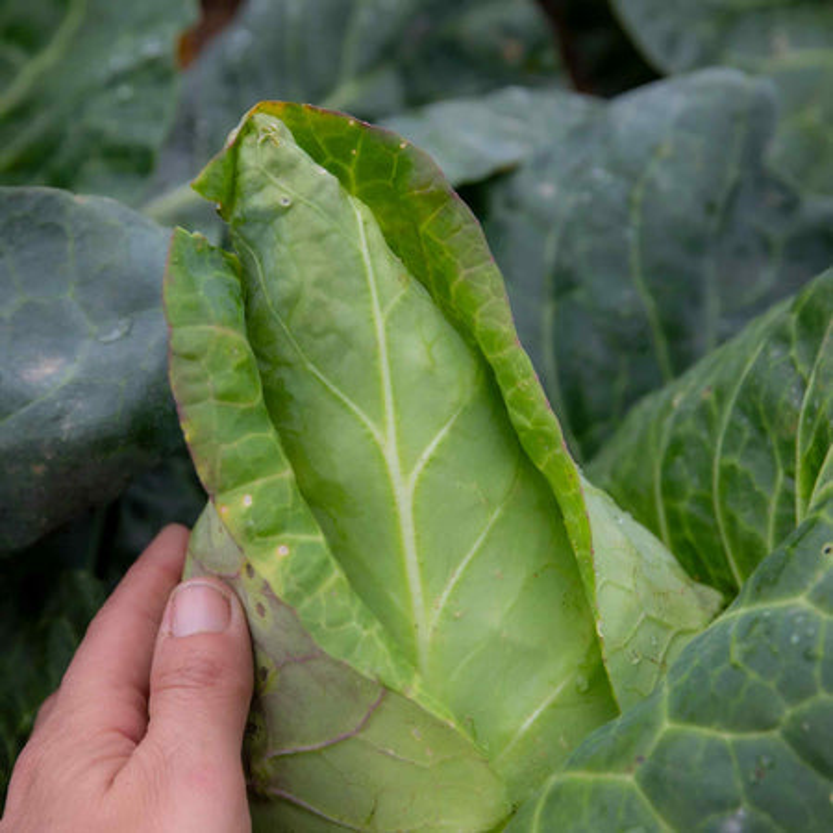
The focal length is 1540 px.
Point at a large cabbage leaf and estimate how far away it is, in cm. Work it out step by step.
Pixel: (395, 493)
Endpoints: (267, 104), (500, 815)
Size in pixels = sqrt((500 - 267)**2 + (815 - 104)**2) = 748 px
Real size ~ 16.0 cm
Depth = focal length * real size / size in pixels = 1540 * 16.0 / 748 = 32.9 cm
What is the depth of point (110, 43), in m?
0.479
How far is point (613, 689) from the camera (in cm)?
33.0
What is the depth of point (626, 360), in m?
0.469
